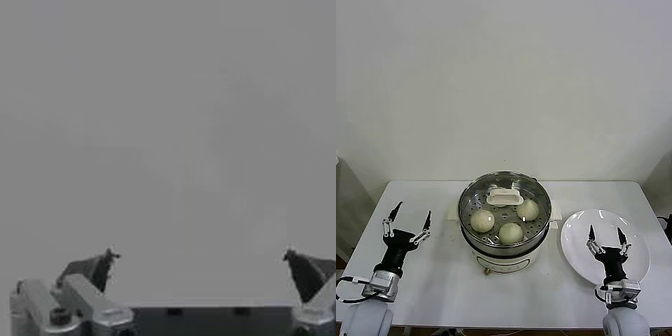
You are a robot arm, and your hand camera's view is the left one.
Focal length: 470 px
Measured from the camera, the point at (321, 251) is 590mm away.
The distance from the camera to the point at (225, 17) is 583mm.
distance from the point at (225, 17) to the point at (256, 243) is roughly 289mm
The distance between the camera and the point at (225, 167) comes out to 589mm.
Looking through the camera, the point at (225, 122) is about 588mm away.
